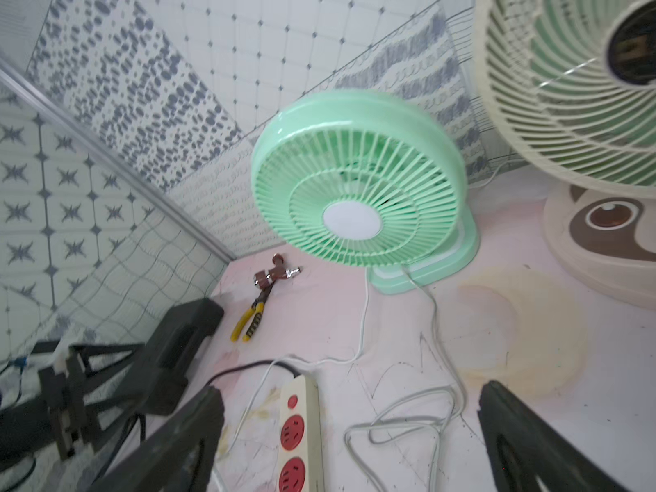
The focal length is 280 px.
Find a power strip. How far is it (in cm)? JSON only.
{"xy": [300, 465], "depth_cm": 32.2}
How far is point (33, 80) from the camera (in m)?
0.60
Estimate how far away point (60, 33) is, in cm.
51.3
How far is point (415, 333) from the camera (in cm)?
38.0
